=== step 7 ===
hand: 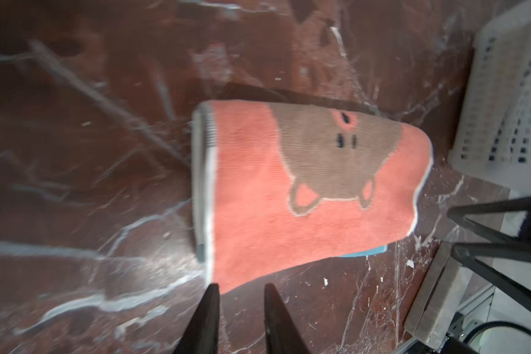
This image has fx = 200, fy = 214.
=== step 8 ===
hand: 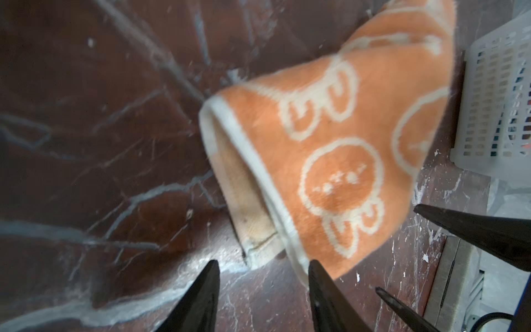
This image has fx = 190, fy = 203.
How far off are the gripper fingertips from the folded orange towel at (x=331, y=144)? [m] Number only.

0.07

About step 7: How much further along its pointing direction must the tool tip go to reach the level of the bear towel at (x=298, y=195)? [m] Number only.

0.08

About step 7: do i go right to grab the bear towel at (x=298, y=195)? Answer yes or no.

yes

